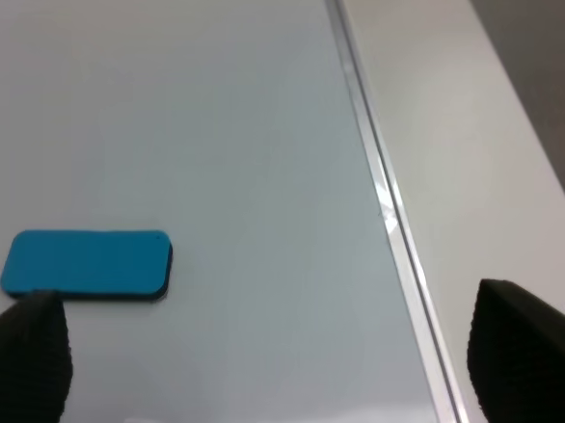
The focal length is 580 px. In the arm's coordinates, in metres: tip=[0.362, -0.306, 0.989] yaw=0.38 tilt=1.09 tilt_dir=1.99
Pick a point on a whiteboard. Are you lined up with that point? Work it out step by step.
Whiteboard: pixel (177, 105)
Where the gripper would land, going straight down: below the picture
Gap right in the picture ≈ -0.084 m
Gap up in the picture ≈ 0.315 m
Picture right, in the arm's axes = (cos(yaw), sin(yaw)) = (cos(0.38), sin(0.38)) = (0.929, 0.371)
Picture up, in the arm's axes = (-sin(yaw), cos(yaw)) = (-0.371, 0.929)
Move = gap right × picture right + gap up × picture up = -0.084 × (0.929, 0.371) + 0.315 × (-0.371, 0.929) = (-0.195, 0.261) m
Target = tip + move = (0.362, -0.306) + (-0.195, 0.261) = (0.167, -0.045) m
Distance to move = √((-0.195)² + 0.261²) = 0.326 m
Lined up (within 0.02 m)? 0.326 ≥ 0.02, so no
